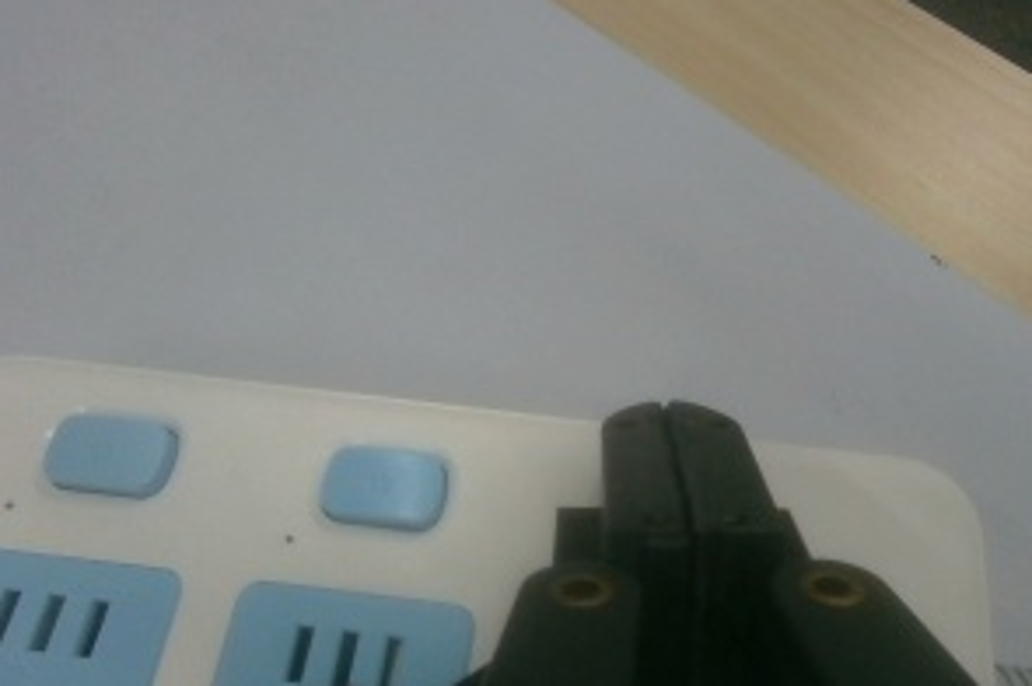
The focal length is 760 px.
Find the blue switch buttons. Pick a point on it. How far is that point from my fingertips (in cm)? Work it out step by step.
Where the fingertips would meet: pixel (657, 460), depth ≈ 11.2 cm
Blue switch buttons: pixel (386, 481), depth ≈ 11.5 cm
Forward = object depth - fingertip depth = 11.5 - 11.2 = 0.3 cm
Right of the fingertips ≈ -4.1 cm
Down from the fingertips ≈ 0.3 cm
Total distance = √(forward² + right² + down²) = √(0.3² + (-4.1)² + 0.3²) = 4.1 cm
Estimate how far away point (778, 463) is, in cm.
12.2
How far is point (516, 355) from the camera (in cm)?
16.1
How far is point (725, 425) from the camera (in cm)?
10.5
